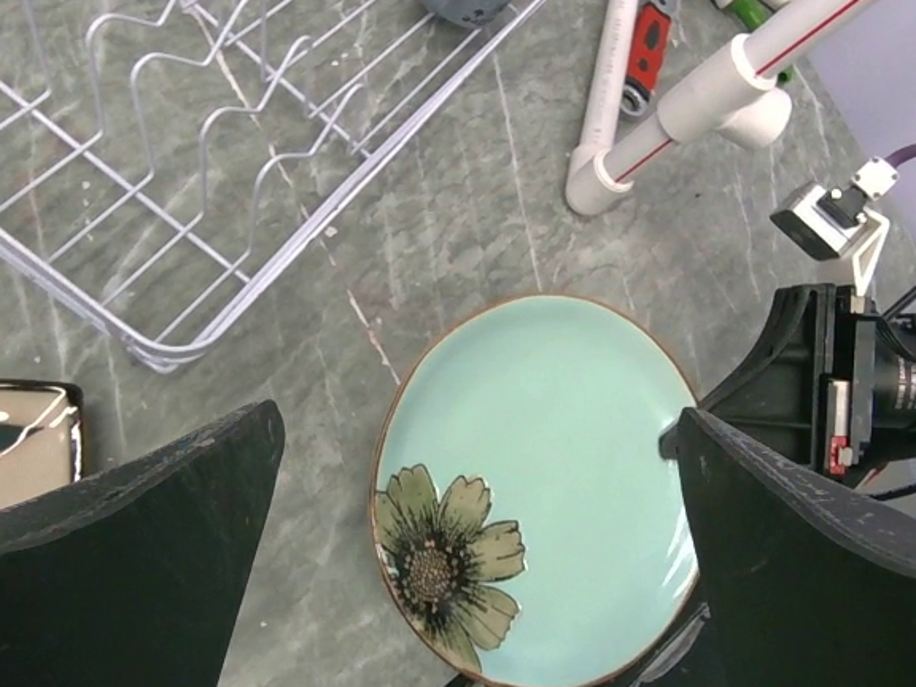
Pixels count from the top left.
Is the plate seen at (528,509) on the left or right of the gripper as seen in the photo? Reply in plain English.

Relative to my fingers, the plate seen at (528,509) is on my right.

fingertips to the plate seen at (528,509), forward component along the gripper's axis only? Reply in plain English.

Only counting the approach direction, the plate seen at (528,509) is forward of the fingertip plane by 7.7 cm.

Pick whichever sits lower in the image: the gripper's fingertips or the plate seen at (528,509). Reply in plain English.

The plate seen at (528,509) is lower in the image.

